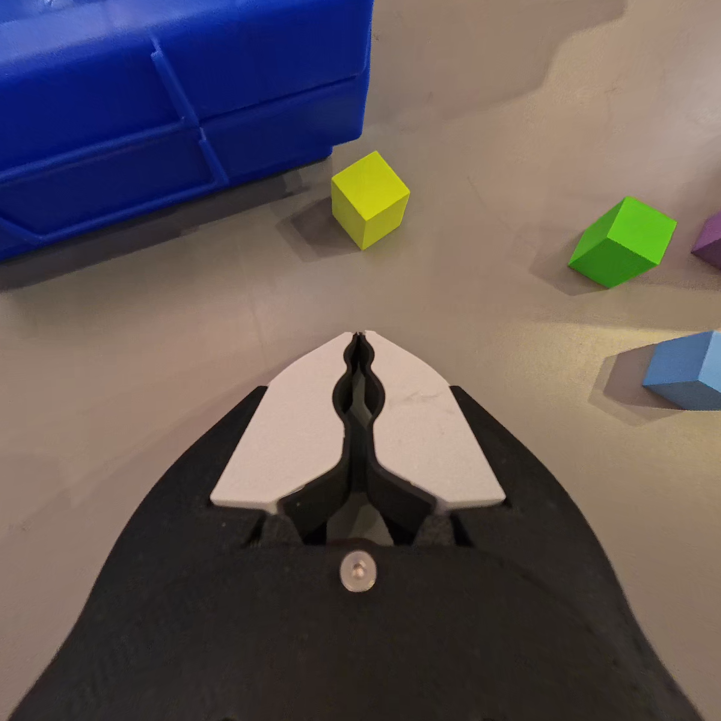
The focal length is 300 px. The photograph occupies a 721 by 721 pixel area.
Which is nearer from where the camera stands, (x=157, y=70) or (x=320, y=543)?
(x=157, y=70)

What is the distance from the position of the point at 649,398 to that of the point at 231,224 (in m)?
0.23

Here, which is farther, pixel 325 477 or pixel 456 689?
pixel 325 477

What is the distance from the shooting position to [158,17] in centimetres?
7.9

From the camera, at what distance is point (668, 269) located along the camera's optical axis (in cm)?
16.1

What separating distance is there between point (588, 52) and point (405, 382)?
24.5cm

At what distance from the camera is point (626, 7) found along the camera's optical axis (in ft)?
0.62

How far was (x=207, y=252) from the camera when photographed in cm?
15.0

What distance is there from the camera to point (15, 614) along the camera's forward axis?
0.393 feet

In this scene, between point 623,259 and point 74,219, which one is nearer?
point 74,219

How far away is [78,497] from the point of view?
12.8 cm

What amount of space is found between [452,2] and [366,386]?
0.808 feet

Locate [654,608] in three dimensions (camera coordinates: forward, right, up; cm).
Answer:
(13.2, 12.8, -10.8)

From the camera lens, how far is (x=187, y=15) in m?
0.08

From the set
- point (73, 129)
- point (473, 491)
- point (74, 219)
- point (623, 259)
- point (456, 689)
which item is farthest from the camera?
point (623, 259)

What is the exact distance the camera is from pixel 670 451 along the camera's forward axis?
0.14 metres

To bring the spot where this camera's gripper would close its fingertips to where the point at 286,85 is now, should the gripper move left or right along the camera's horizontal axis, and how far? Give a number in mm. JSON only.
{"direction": "left", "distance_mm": 25}

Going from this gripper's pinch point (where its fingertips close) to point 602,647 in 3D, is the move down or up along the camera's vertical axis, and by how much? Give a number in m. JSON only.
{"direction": "down", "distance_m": 0.050}

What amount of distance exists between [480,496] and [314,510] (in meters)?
0.04

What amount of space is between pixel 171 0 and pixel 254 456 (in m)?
0.12

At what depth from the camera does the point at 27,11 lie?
13.5 centimetres

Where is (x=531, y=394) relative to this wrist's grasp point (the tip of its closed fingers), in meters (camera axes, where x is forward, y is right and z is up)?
(0.003, 0.082, -0.027)

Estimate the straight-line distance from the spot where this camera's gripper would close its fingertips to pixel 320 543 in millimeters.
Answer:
92

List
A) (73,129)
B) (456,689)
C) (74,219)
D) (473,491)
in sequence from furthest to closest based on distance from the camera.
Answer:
(74,219), (73,129), (473,491), (456,689)

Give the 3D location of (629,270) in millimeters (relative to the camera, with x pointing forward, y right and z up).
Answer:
(142, 126, 42)

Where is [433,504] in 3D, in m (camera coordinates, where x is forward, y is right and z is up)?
(0.063, 0.015, -0.030)

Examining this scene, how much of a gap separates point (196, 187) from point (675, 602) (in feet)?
0.89
